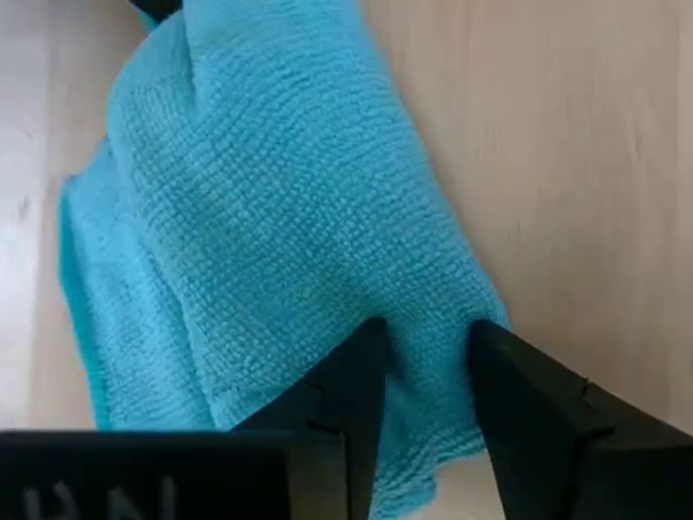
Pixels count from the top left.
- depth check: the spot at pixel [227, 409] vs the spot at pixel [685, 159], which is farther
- the spot at pixel [227, 409]
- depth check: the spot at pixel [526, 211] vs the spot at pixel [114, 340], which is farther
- the spot at pixel [114, 340]
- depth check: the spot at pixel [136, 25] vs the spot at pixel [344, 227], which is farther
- the spot at pixel [136, 25]
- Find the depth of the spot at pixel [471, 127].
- 0.098 metres
